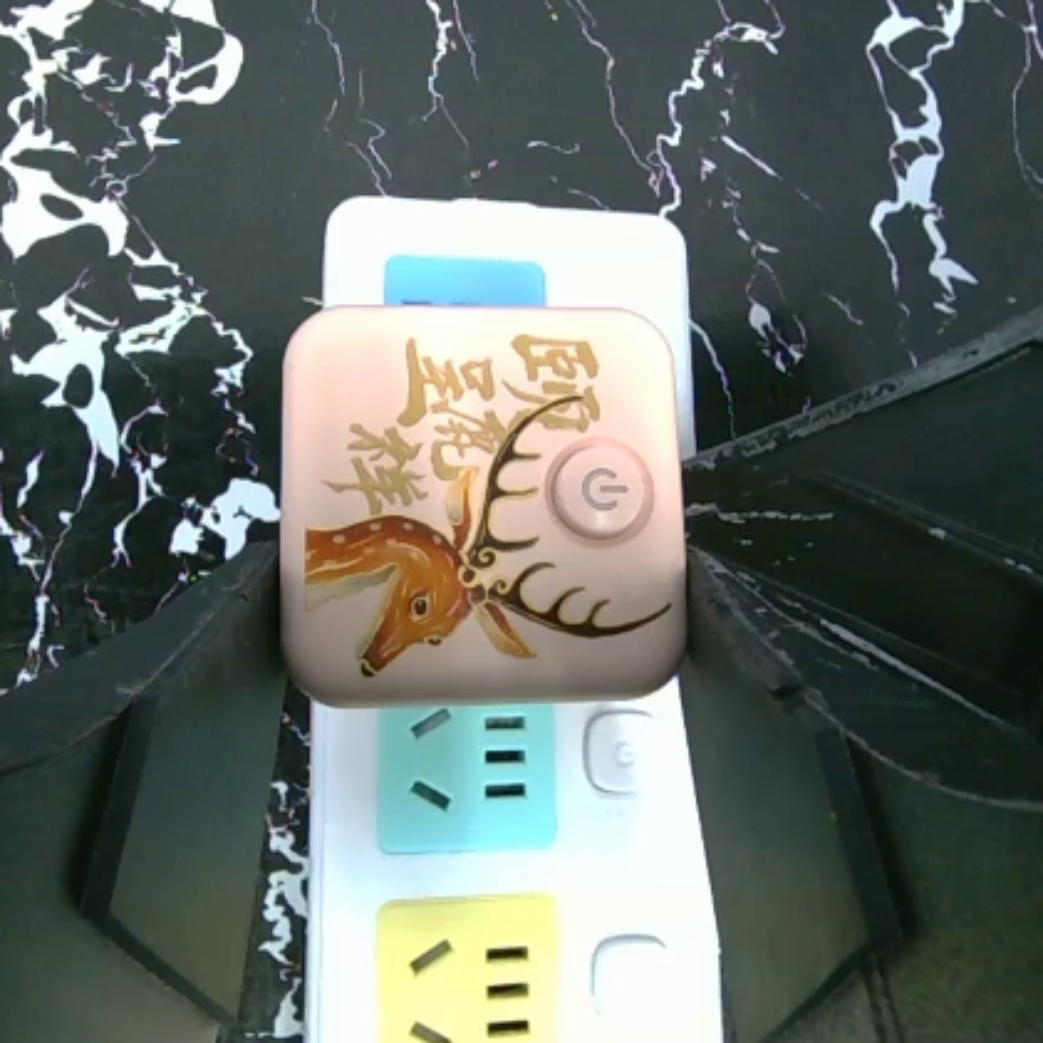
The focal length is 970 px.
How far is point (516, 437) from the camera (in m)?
0.134
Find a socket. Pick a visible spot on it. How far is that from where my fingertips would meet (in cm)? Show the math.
Where the fingertips would meet: pixel (489, 588), depth ≈ 14.9 cm
Socket: pixel (466, 967), depth ≈ 17.7 cm
Forward = object depth − fingertip depth = 17.7 − 14.9 = 2.8 cm
Right of the fingertips ≈ -0.4 cm
Down from the fingertips ≈ 7.4 cm
Distance = √(forward² + right² + down²) = √(2.8² + (-0.4)² + 7.4²) = 7.9 cm
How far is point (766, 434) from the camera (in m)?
0.173
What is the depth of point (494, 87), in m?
0.245
